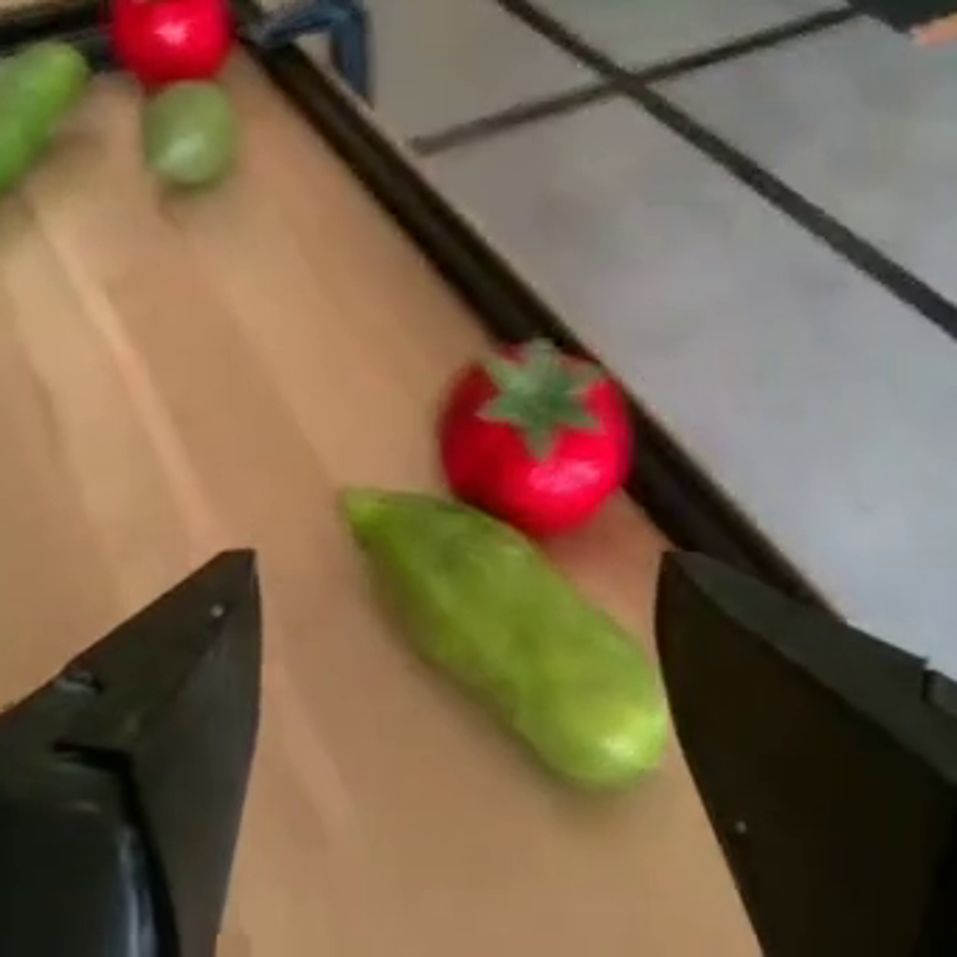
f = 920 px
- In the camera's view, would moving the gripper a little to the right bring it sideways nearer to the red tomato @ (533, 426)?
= yes
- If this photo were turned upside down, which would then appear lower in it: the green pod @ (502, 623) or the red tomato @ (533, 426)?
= the red tomato
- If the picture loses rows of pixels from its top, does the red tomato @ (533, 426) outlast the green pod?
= no
